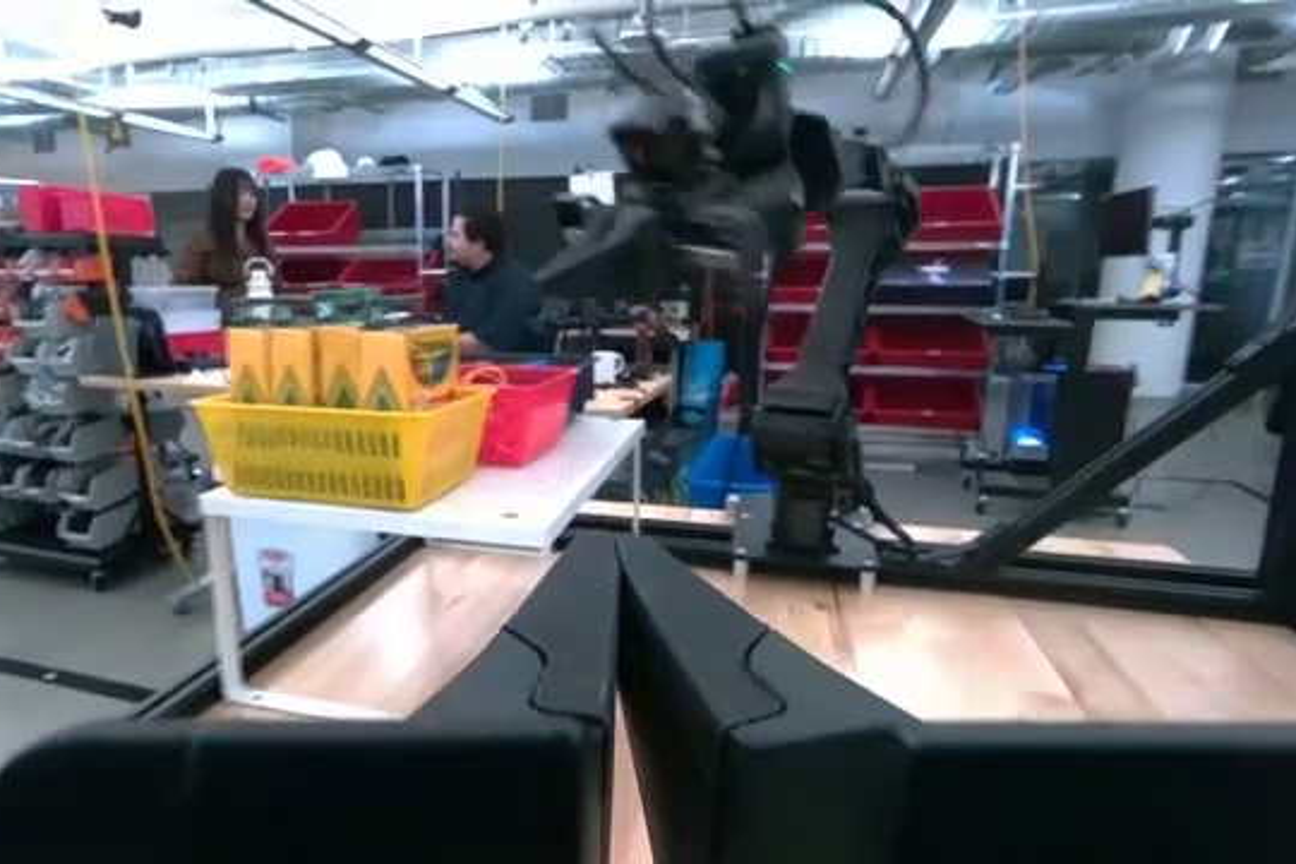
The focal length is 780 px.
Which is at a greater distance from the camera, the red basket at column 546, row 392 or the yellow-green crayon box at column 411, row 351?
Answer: the red basket
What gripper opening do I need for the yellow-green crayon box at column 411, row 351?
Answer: 0.044 m
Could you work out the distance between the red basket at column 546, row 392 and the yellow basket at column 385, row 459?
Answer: 0.159 m
